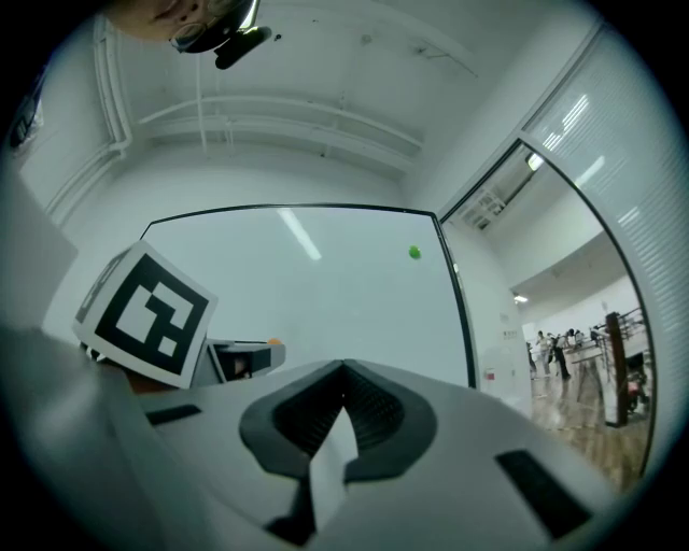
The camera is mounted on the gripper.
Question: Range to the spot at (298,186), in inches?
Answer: Maybe 55.6 inches.

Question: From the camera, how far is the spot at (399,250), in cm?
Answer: I'd say 37.9 centimetres.

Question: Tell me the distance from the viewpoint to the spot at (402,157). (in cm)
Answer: Roughly 157.7 centimetres.

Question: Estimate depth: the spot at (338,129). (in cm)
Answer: 146.1 centimetres from the camera.

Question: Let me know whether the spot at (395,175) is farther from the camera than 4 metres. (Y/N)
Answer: N

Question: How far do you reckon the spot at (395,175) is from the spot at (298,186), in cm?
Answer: My estimate is 134.7 centimetres.

